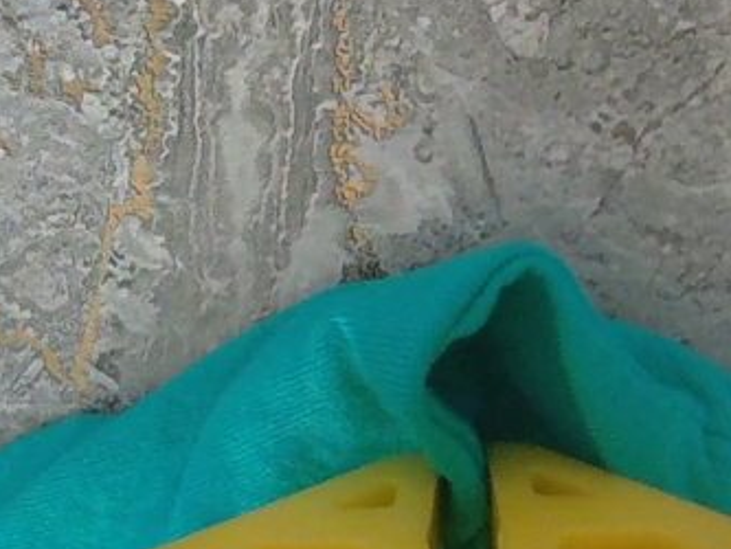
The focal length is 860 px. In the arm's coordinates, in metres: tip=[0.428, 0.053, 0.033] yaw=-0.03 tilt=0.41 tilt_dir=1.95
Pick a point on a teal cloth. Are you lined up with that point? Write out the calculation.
Teal cloth: at (484, 348)
Spot straight below the gripper: (485, 430)
Error right in the picture ≈ 0.003 m
Error up in the picture ≈ 0.014 m
Picture right, in the arm's axes = (cos(yaw), sin(yaw)) = (cos(-0.03), sin(-0.03)) = (1.000, -0.030)
Picture up, in the arm's axes = (-sin(yaw), cos(yaw)) = (0.030, 1.000)
Move = error right × picture right + error up × picture up = 0.003 × (1.000, -0.030) + 0.014 × (0.030, 1.000) = (0.003, 0.014) m
Goal = tip + move = (0.428, 0.053) + (0.003, 0.014) = (0.431, 0.067) m
Length of the move = √(0.003² + 0.014²) = 0.014 m
Lined up (within 0.02 m)? 0.014 < 0.02, so yes
